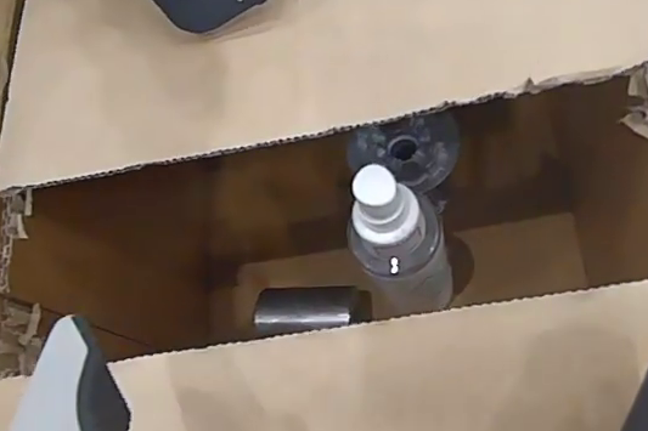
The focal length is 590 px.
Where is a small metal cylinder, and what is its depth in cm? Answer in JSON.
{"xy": [303, 308], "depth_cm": 31.0}
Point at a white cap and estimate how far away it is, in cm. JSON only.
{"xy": [395, 233], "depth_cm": 23.2}
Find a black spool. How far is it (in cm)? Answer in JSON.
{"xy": [404, 146], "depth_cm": 29.5}
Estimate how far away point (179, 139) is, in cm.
19.7
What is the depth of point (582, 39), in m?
0.179
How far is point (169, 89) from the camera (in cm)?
20.4
